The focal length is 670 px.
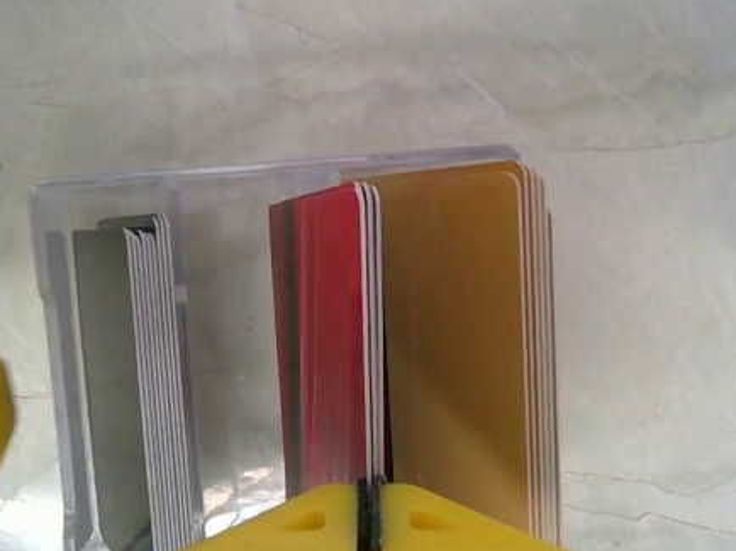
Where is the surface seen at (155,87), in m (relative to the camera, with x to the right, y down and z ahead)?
(-0.059, -0.052, 0.182)

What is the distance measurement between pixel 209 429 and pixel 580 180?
0.125 metres

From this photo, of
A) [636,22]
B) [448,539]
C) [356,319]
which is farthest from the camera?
[636,22]

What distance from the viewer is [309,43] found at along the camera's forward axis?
0.179m

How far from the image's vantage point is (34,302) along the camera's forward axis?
18.8 cm

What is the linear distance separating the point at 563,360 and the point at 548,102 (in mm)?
70

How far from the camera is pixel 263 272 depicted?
0.609 feet

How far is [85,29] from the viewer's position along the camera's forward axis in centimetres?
18.1

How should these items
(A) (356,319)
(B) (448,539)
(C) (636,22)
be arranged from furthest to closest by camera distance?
(C) (636,22)
(A) (356,319)
(B) (448,539)

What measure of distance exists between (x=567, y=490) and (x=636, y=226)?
0.251ft

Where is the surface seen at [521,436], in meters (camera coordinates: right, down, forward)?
(0.023, 0.024, 0.101)

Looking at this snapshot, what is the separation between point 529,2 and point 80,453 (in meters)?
0.179

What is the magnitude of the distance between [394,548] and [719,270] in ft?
0.484

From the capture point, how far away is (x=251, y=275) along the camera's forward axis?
0.186 m

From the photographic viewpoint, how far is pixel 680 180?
18.0 cm

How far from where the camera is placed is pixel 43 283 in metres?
0.188

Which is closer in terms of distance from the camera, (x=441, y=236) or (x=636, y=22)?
(x=441, y=236)

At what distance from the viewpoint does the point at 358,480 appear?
92mm

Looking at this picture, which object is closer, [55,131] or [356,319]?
[356,319]

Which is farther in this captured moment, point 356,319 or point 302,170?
point 302,170

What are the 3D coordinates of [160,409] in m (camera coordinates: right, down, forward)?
(-0.053, 0.034, 0.168)

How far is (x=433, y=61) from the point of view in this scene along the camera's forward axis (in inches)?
7.03
